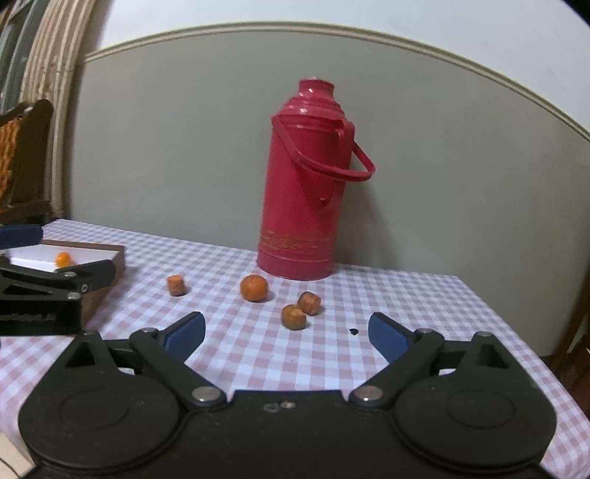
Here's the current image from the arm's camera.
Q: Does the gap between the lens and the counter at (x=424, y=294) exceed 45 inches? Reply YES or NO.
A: NO
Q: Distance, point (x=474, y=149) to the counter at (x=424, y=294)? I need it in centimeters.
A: ~38.4 centimeters
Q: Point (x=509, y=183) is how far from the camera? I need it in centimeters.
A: Estimated at 52.8 centimeters.
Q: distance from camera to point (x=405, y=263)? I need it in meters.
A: Close to 0.624 meters.
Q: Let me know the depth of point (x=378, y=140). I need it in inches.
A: I'd say 22.0 inches.
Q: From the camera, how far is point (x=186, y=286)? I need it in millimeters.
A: Point (x=186, y=286) sits about 420 millimeters away.
